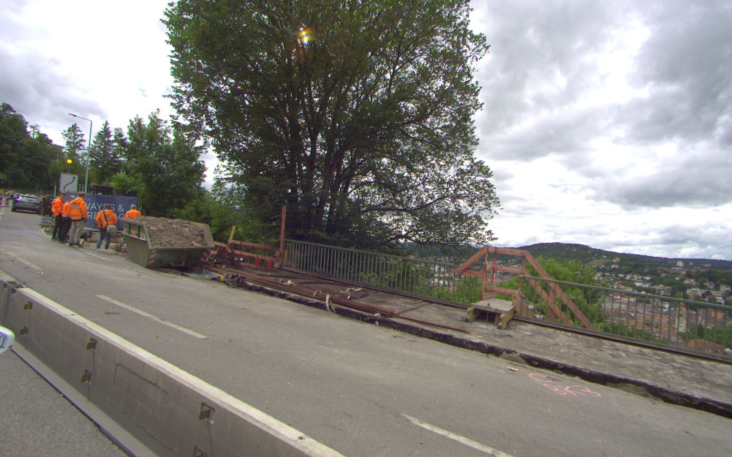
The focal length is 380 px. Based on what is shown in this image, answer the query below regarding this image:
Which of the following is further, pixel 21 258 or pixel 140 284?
pixel 21 258

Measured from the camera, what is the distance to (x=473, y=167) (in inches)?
640

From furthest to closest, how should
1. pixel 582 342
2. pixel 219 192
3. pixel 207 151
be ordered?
pixel 219 192, pixel 207 151, pixel 582 342

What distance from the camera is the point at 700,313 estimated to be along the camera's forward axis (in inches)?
291

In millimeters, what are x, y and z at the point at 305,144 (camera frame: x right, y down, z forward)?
(-2332, -3363, 14013)

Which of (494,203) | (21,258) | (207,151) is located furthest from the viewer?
(207,151)

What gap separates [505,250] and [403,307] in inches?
125

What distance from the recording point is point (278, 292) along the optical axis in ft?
31.2

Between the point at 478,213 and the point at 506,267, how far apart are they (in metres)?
7.82

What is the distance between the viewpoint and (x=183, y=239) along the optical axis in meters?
11.5

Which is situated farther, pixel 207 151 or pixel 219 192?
pixel 219 192

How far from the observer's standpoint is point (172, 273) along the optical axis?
10494mm

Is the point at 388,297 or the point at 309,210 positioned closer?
the point at 388,297

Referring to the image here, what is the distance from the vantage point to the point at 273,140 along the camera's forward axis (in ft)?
45.8

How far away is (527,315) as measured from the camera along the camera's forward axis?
896 centimetres

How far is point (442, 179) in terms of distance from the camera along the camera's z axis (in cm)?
1541

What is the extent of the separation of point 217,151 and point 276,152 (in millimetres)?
7349

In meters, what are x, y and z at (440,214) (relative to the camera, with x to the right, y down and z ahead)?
(3.30, -1.07, 16.94)

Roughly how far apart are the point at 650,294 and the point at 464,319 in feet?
12.3

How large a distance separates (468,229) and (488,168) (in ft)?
8.39

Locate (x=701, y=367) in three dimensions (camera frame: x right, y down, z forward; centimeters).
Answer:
(589, 219, 664)

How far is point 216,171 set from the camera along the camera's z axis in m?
20.9

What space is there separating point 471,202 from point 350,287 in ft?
28.6
